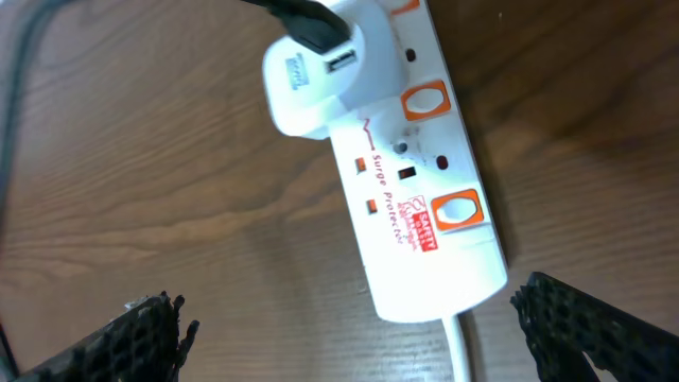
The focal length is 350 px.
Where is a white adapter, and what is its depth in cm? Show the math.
Position in the image: (319, 85)
Endpoints: (270, 106), (393, 34)
Span in pixels = sqrt((393 - 270)^2 + (106 - 34)^2) = 143 px
Actual span: about 6.5 cm
Depth = focal length * actual span / span in pixels = 350 * 6.5 / 143 = 15.9 cm
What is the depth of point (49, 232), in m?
0.38
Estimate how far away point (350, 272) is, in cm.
20.9
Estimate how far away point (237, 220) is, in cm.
25.0
